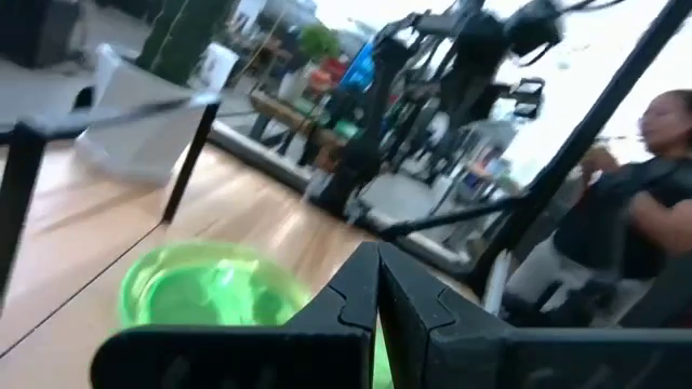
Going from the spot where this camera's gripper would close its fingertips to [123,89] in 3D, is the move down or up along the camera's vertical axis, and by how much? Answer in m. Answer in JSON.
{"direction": "up", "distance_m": 0.149}

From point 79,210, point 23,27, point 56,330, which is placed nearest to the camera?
point 56,330

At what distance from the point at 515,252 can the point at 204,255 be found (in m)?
0.654

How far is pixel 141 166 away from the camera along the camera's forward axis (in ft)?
1.522

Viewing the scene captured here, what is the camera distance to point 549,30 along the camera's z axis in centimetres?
43.9

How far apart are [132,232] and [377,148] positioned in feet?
1.562

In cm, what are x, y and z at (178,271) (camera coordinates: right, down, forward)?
(-14.1, 6.2, 29.0)

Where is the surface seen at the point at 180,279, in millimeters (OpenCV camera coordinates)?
(-137, 67, 284)

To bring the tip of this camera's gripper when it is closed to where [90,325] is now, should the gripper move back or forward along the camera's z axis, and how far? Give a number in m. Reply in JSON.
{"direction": "forward", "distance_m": 0.154}

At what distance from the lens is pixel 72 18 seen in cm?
287.7

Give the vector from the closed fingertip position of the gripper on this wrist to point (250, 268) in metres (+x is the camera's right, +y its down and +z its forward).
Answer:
(-0.105, 0.049, 0.229)

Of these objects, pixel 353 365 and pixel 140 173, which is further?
pixel 140 173

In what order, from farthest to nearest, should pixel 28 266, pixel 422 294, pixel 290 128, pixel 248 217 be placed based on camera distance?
pixel 290 128
pixel 248 217
pixel 28 266
pixel 422 294

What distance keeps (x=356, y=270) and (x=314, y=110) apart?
1789 millimetres

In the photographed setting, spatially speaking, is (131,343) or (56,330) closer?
(131,343)

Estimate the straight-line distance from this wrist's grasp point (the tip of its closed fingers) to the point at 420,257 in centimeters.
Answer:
69.2

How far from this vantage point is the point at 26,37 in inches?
101.85

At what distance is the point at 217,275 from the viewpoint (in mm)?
313

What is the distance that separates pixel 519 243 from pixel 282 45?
15.936 feet

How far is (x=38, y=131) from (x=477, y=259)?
0.784m

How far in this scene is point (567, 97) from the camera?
3899 mm

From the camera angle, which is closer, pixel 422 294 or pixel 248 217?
pixel 422 294

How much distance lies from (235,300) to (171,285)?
2.05 inches

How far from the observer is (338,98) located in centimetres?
177.3

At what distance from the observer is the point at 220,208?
1.724ft

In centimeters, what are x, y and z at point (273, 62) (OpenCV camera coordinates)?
(-113.2, -204.0, 525.7)

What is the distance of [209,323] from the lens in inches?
10.30
